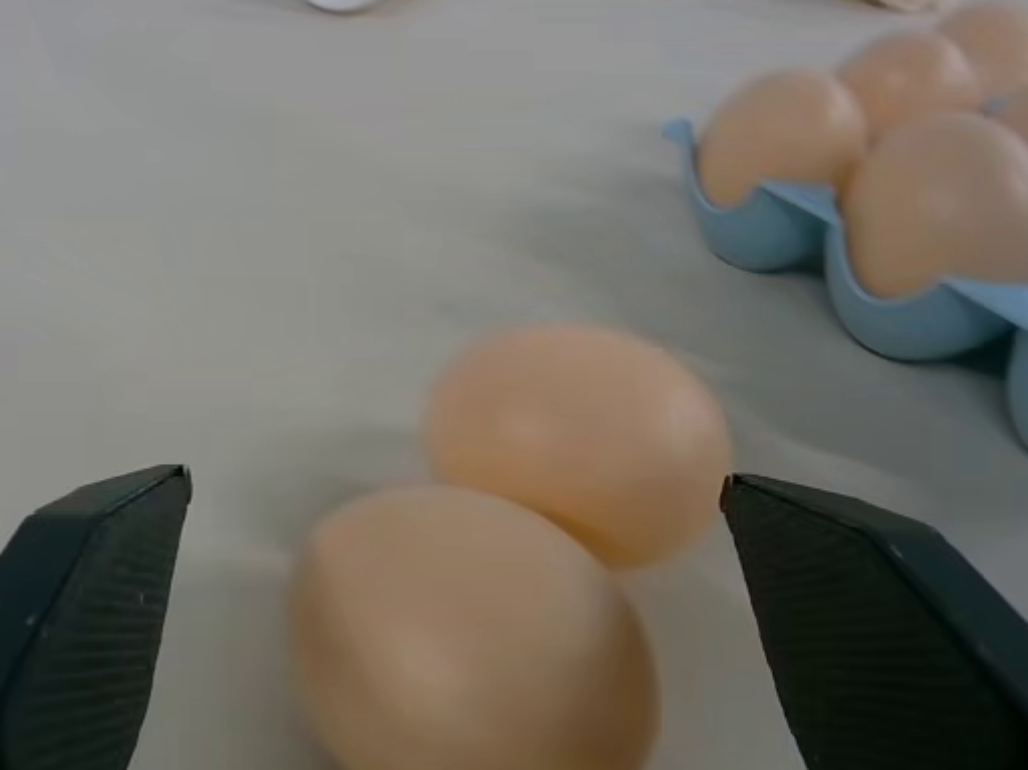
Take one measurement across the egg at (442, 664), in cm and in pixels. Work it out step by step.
Real span ≈ 4.3 cm
Edges: (294, 664), (652, 664)
Span in the image = 652 − 294 = 358 px
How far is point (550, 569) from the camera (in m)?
0.10
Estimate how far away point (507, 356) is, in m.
0.13
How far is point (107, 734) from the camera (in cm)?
7.3
